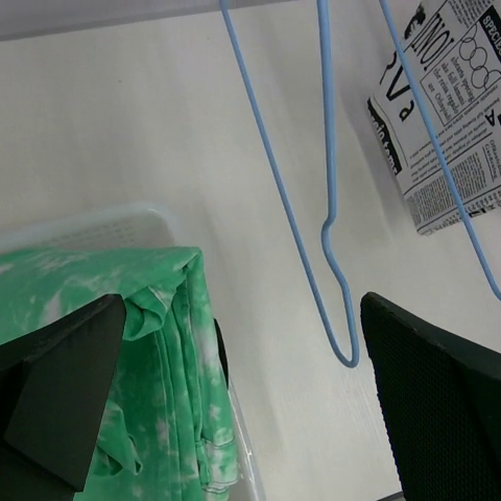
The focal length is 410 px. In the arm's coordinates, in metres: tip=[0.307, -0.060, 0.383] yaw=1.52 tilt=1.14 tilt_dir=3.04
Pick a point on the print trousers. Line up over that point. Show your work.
Print trousers: pixel (460, 104)
Going straight down, the gripper lands at: (213, 335)
Error right in the picture ≈ 0.263 m
Error up in the picture ≈ 0.247 m
Picture right, in the arm's axes = (cos(yaw), sin(yaw)) = (cos(1.52), sin(1.52)) = (0.051, 0.999)
Picture up, in the arm's axes = (-sin(yaw), cos(yaw)) = (-0.999, 0.051)
Move = error right × picture right + error up × picture up = 0.263 × (0.051, 0.999) + 0.247 × (-0.999, 0.051) = (-0.233, 0.275) m
New position = tip + move = (0.307, -0.060) + (-0.233, 0.275) = (0.074, 0.215) m
Length of the move = √((-0.233)² + 0.275²) = 0.360 m
Lined up before the move (within 0.02 m)? 0.360 ≥ 0.02, so no
